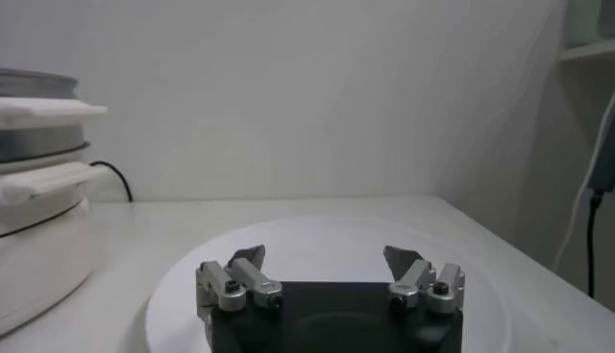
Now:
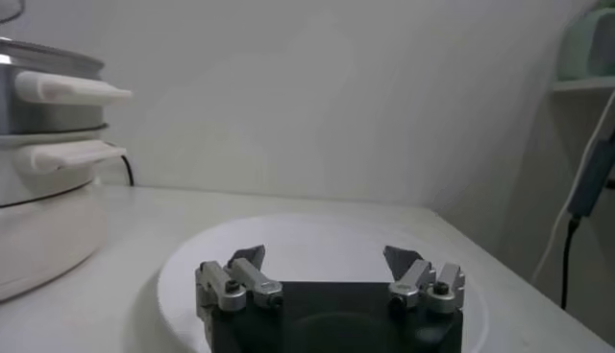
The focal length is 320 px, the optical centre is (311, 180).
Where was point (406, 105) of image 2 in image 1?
[405, 91]
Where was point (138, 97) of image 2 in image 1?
[128, 110]
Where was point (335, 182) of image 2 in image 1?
[338, 179]
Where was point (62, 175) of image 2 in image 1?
[42, 201]
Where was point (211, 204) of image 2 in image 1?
[212, 214]
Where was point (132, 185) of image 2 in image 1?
[130, 201]
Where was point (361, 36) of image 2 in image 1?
[351, 24]
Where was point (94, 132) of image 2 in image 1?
[73, 153]
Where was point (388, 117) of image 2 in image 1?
[387, 106]
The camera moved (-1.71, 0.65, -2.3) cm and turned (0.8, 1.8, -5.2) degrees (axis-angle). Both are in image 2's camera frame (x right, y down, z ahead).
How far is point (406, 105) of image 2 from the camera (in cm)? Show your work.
In image 1: (405, 91)
Lens distortion: small
Corrected for the turn = (405, 91) rotated by (-0.8, -1.8, 5.2) degrees = (401, 105)
Parallax in x = 401 - 406 = -5 px, too small to triangulate
Estimated depth ≈ 65.1 cm
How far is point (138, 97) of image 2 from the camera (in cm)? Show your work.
In image 1: (128, 110)
Lens distortion: small
Corrected for the turn = (128, 110) rotated by (-0.8, -1.8, 5.2) degrees = (122, 96)
Parallax in x = 122 - 138 = -16 px
Pixels from centre = 122 - 311 = -189 px
Depth = (focal length · move right - pixels from centre · move ahead) / parallax = (320 · (-1.71) - (-189) · (-2.3)) / (-16) = (-547.2 - 434.7) / (-16) = -981.9 / (-16) = 61.4 cm
